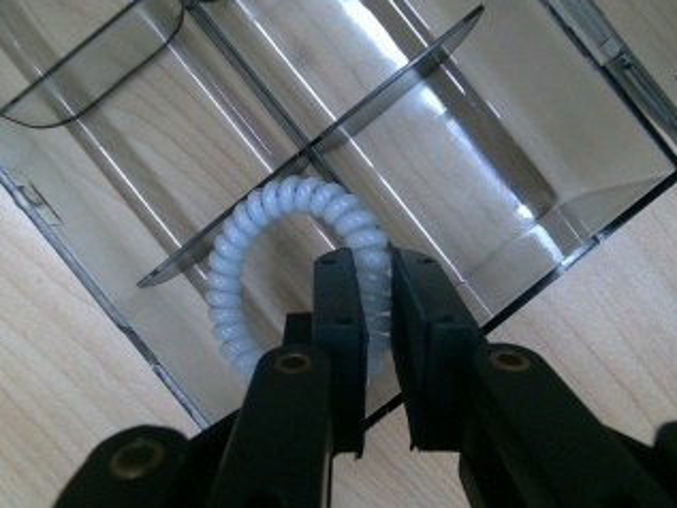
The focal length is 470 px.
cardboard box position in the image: no cardboard box in view
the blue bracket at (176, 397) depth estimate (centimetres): not in this picture
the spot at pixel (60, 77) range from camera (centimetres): 12.4
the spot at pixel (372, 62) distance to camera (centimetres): 14.8
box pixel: (564, 159)
